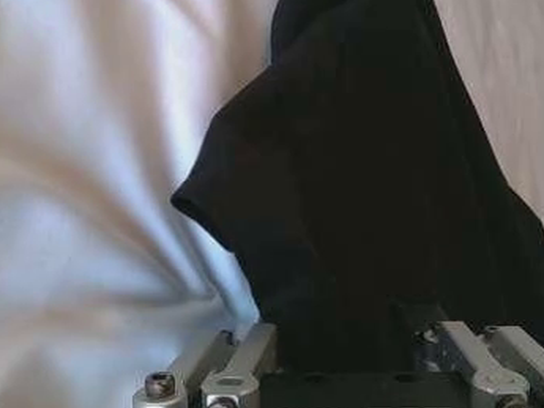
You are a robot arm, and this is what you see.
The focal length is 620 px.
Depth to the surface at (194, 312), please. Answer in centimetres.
Approx. 19.4 centimetres.
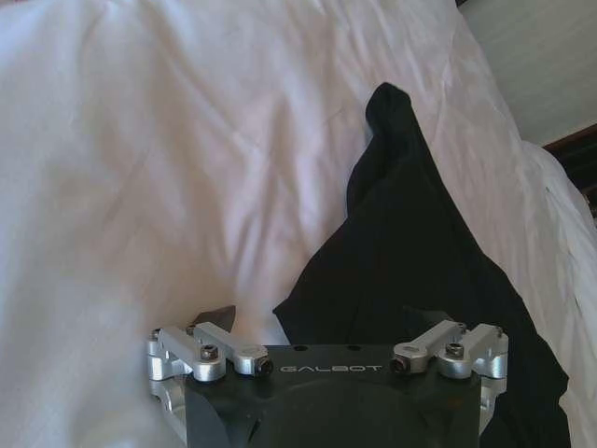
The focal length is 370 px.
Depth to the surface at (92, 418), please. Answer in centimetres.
Approx. 13.1 centimetres.
